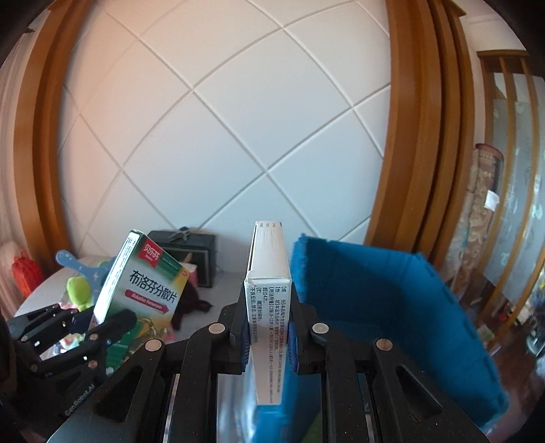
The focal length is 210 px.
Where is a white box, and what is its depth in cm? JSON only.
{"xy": [267, 283], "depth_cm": 8.5}
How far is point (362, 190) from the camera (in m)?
0.792
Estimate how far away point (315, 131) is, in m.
0.688
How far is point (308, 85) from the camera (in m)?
0.615
